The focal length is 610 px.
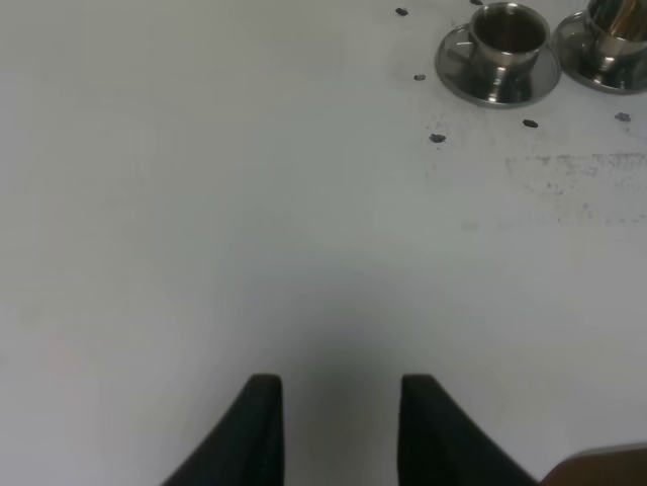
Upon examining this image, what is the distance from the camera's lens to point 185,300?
366mm

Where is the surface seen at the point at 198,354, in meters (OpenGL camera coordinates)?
(-0.074, -0.061, -0.348)

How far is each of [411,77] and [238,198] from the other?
17.9 cm

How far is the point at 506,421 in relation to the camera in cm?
33.3

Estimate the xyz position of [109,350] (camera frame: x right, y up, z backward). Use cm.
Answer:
(-12.3, -5.8, -34.6)

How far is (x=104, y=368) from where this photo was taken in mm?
340

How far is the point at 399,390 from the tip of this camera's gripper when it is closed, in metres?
0.23

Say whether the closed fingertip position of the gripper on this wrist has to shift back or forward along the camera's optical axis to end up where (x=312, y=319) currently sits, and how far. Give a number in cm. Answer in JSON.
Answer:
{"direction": "forward", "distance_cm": 23.9}

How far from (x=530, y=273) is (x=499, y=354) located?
2.43 inches

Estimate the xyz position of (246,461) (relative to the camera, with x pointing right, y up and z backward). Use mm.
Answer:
(-12, -30, -87)

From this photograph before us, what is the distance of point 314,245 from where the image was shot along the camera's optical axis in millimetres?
393

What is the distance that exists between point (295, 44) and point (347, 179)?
14.9cm

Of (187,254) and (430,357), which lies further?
(187,254)

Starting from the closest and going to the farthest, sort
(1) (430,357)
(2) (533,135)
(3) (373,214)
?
(1) (430,357), (3) (373,214), (2) (533,135)

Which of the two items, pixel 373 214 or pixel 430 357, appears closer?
pixel 430 357

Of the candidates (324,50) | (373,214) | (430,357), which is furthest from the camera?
(324,50)

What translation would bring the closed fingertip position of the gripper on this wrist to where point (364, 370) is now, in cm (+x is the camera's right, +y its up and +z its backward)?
(1.6, -4.0, -22.3)

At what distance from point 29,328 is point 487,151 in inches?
12.62

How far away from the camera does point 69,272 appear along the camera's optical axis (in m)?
0.37

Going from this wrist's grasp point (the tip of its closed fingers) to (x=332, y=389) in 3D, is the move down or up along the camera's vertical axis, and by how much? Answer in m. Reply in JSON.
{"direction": "down", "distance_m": 0.049}

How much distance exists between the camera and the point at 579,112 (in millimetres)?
469

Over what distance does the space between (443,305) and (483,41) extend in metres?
0.22

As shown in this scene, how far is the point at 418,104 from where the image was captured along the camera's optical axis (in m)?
0.47

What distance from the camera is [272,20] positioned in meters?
0.52

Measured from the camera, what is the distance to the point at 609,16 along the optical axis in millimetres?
480

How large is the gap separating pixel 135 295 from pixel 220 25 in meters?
0.26

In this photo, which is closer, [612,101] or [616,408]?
[616,408]
